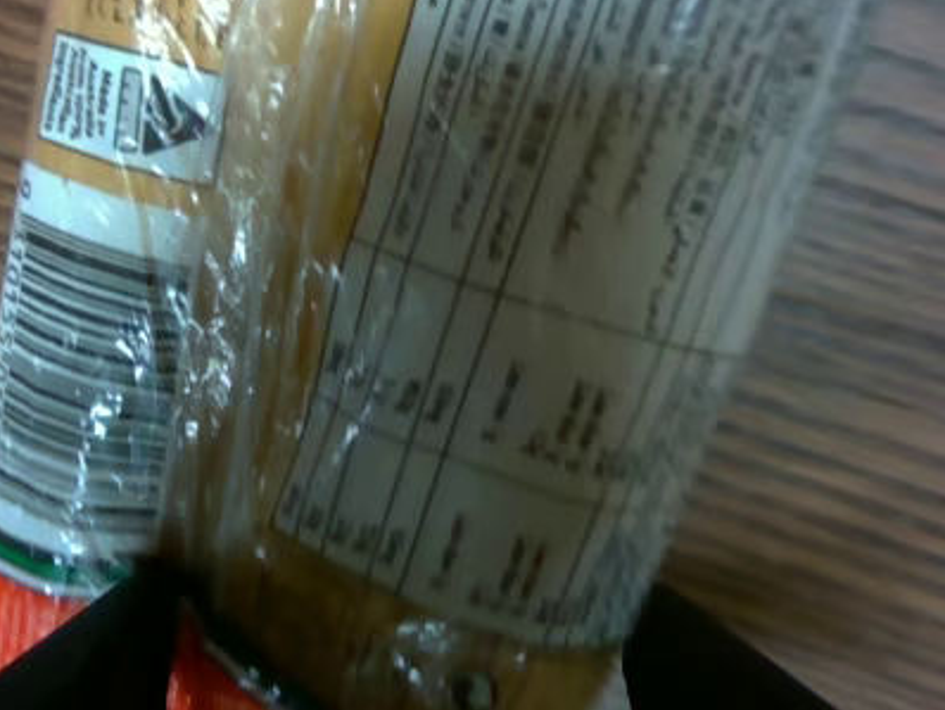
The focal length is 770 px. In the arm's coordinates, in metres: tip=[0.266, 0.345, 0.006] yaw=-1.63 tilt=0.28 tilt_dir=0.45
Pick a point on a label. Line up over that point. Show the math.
Label: at (131, 112)
Spot straight below the gripper: (404, 619)
Gap right in the image ~ -0.026 m
Gap up in the image ~ 0.060 m
Image right, in the arm's axes = (cos(yaw), sin(yaw)) = (cos(-1.63), sin(-1.63)) = (-0.059, -0.998)
Image up, in the arm's axes = (-sin(yaw), cos(yaw)) = (0.998, -0.059)
Move = gap right * image right + gap up * image up = -0.026 * (-0.059, -0.998) + 0.060 * (0.998, -0.059) = (0.061, 0.022) m
Goal = tip + move = (0.266, 0.345) + (0.061, 0.022) = (0.327, 0.367) m
Length of the move = sqrt(0.061**2 + 0.022**2) = 0.065 m
Lined up before the move (within 0.02 m)? 0.065 >= 0.02, so no
